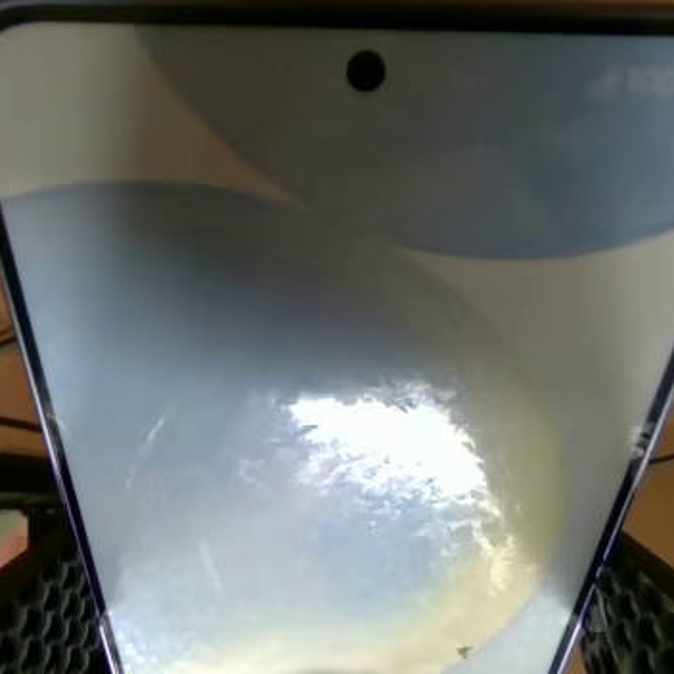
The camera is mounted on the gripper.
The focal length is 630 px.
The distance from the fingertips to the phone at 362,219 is 2.2 in.
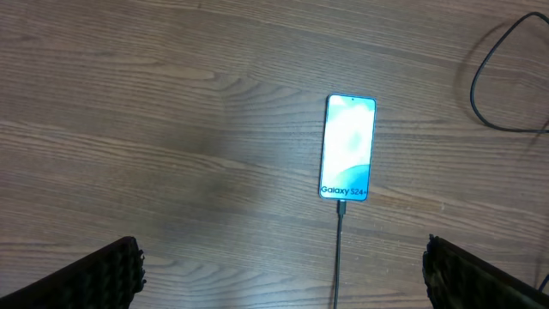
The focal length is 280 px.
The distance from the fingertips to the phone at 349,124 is 13.9 in.
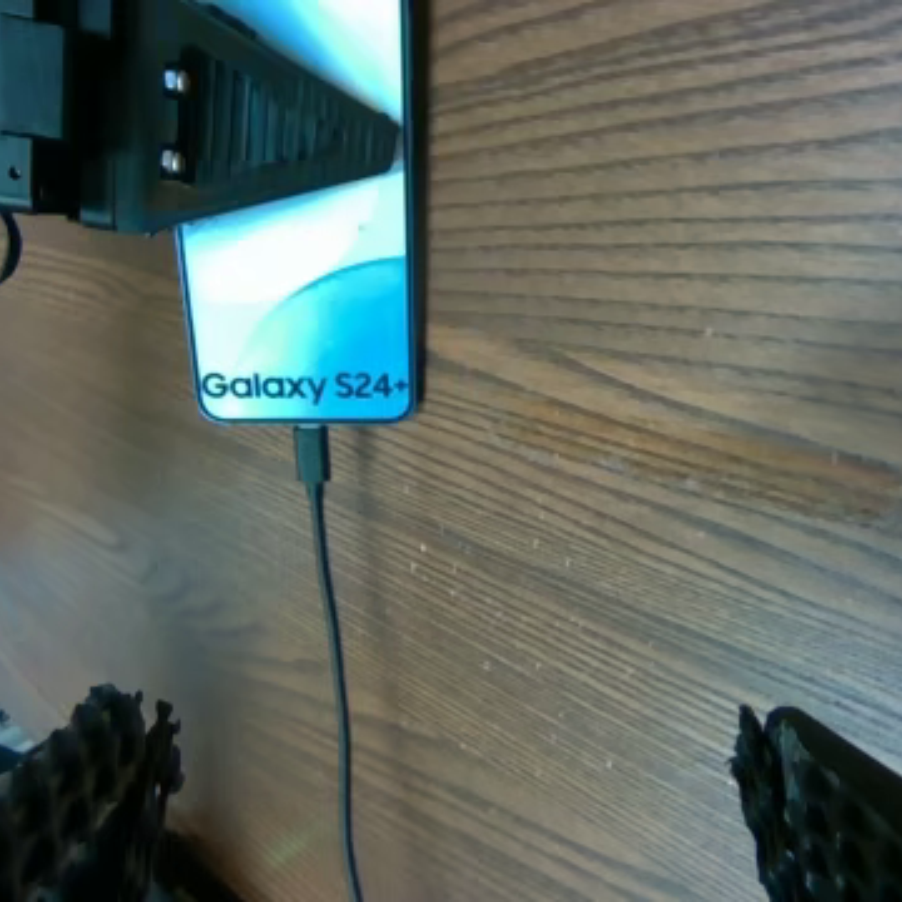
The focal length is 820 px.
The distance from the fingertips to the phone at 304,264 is 7.6 in.
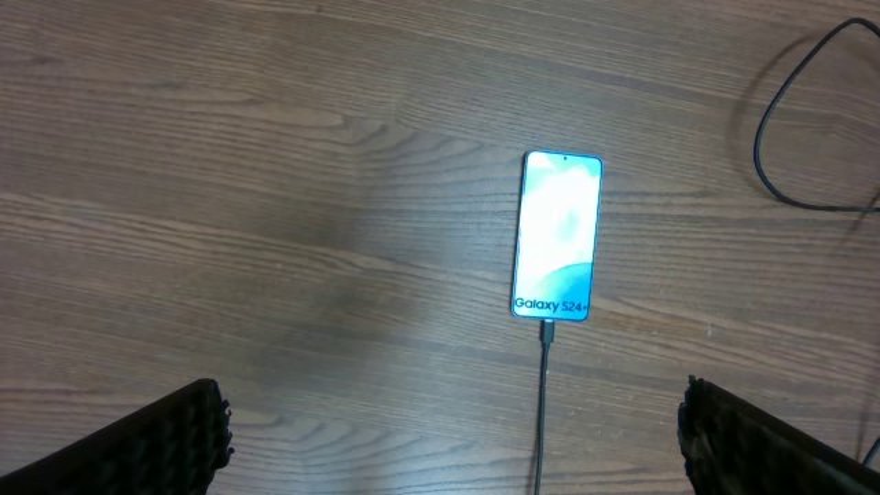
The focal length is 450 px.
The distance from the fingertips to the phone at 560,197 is 13.9 in.
